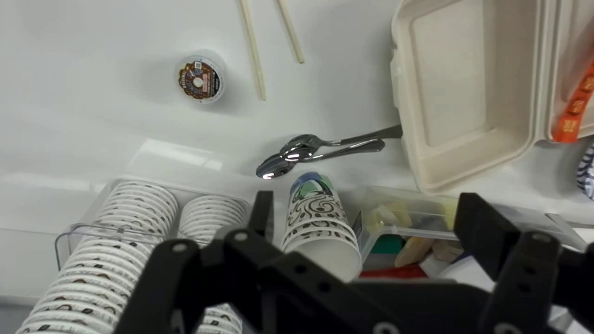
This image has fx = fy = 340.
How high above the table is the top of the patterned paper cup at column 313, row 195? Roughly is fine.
It reaches 9 cm.
